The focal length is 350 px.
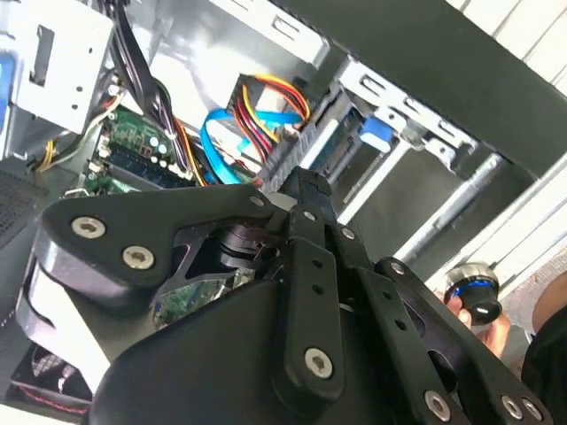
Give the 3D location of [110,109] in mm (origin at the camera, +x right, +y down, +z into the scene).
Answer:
(-151, -90, 308)

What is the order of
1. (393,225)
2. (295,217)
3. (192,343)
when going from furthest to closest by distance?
(393,225)
(295,217)
(192,343)

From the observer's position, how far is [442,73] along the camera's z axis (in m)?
0.15

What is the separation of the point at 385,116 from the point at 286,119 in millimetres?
77

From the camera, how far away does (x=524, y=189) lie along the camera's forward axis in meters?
0.18

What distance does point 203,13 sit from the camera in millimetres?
294

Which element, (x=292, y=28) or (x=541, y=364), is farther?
(x=541, y=364)

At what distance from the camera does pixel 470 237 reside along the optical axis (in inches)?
7.96

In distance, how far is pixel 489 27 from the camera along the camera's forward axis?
1.003ft

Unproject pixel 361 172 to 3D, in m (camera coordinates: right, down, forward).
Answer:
(0.046, -0.023, 0.205)

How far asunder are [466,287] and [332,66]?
37.4 cm

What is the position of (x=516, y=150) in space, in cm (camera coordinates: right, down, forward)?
(11.7, -3.0, 17.3)

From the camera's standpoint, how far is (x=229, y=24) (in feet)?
0.98

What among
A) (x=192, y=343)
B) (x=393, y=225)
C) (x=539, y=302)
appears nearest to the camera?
(x=192, y=343)

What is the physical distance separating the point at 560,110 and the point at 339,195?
11.4 cm

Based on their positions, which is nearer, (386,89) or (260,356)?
(260,356)

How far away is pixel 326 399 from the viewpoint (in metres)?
0.06

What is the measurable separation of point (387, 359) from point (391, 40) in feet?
0.42

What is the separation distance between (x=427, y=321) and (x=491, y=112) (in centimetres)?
11.3

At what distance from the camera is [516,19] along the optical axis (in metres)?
0.30

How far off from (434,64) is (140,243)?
0.470 feet

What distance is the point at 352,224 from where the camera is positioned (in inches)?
13.34

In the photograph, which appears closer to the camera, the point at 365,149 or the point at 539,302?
the point at 365,149
